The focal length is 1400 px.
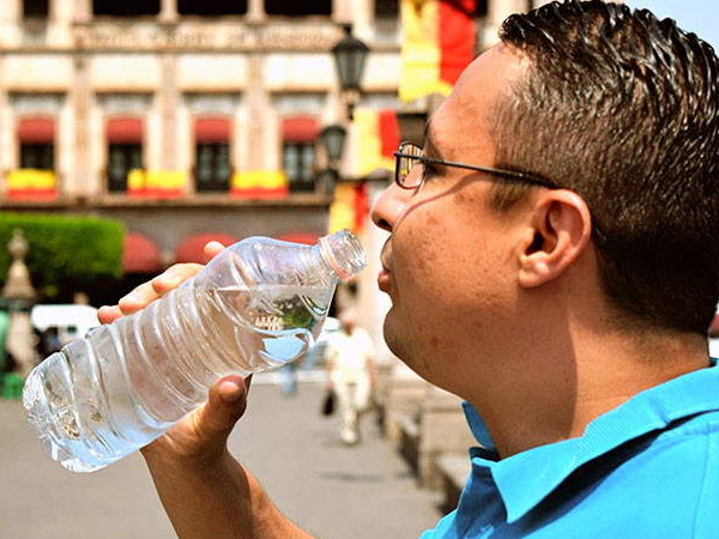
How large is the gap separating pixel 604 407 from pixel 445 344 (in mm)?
211

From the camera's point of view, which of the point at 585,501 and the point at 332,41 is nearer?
the point at 585,501

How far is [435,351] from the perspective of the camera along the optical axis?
5.43 ft

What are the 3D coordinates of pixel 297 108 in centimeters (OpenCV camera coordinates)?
(-217, -566, 4906)

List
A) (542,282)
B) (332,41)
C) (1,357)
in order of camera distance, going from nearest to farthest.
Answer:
(542,282) < (1,357) < (332,41)

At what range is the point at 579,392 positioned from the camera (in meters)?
1.54

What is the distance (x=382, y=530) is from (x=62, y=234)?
38428 millimetres

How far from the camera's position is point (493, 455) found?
1.71m

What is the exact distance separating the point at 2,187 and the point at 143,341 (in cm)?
4841

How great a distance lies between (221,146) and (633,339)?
48715 mm

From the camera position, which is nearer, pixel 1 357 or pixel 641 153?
pixel 641 153

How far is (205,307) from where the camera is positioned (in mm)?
2140

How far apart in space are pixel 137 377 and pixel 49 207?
159 ft

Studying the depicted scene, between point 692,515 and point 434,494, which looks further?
point 434,494

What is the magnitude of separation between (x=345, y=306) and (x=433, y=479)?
36531 millimetres

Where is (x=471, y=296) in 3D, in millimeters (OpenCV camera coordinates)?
(128, 31, 1591)

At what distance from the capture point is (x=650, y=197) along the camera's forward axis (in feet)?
4.85

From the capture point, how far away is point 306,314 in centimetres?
228

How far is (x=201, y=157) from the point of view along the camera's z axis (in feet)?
163

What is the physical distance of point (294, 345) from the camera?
2293mm

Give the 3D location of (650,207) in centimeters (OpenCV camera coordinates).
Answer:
(31, -7, 148)

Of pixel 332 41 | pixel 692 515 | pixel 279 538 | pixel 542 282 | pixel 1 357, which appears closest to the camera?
pixel 692 515

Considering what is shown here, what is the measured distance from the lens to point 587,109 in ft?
4.92
